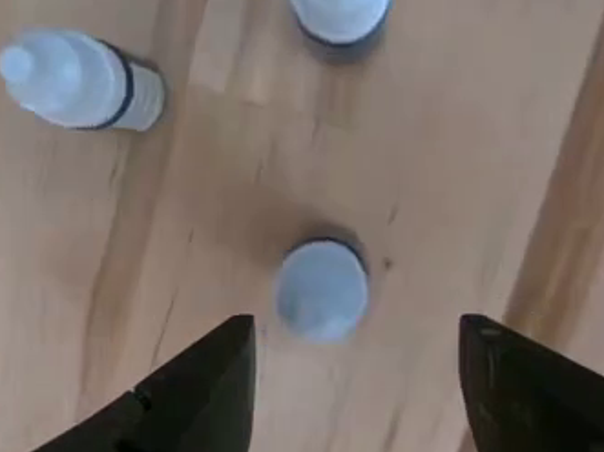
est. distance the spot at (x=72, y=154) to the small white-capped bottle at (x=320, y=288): 7.5cm
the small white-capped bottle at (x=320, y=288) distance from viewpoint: 10.8cm
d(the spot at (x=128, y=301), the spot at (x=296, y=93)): 6.6cm
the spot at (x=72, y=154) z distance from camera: 14.4cm
